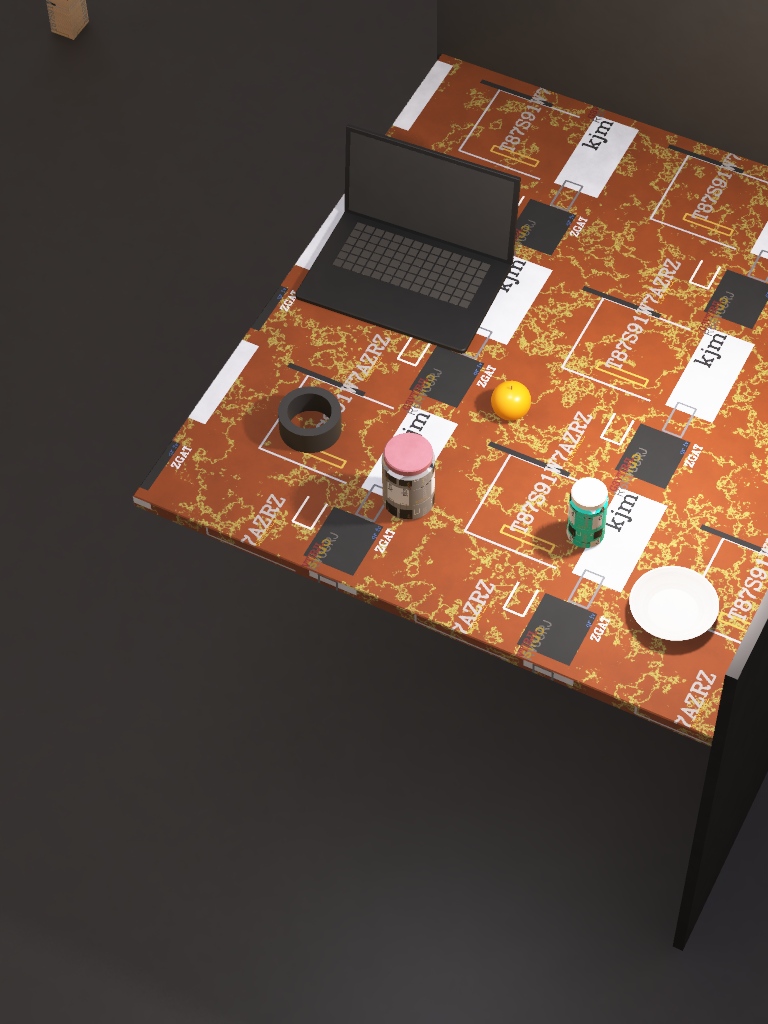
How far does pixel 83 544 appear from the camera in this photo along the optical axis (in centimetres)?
487.8

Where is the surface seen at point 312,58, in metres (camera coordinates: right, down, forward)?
(-0.170, -1.076, 5.684)

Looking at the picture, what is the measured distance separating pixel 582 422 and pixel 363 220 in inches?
23.49

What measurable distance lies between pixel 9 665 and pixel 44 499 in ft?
1.32

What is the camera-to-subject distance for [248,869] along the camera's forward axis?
444.6cm

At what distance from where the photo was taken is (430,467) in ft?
12.85

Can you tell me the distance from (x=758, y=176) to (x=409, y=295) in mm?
712

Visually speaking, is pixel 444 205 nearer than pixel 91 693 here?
Yes

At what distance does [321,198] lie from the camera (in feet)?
17.79

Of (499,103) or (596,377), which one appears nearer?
(596,377)

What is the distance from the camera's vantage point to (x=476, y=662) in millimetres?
4701

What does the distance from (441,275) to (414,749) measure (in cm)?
92.8

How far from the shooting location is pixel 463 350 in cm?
420.1

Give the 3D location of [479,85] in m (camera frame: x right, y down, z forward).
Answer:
(0.183, -0.818, 4.593)

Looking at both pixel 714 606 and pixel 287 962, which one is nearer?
pixel 714 606

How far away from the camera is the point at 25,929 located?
4382mm

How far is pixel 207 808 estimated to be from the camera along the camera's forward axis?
4522 mm

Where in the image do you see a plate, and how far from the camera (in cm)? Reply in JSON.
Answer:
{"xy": [674, 603], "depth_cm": 389.5}
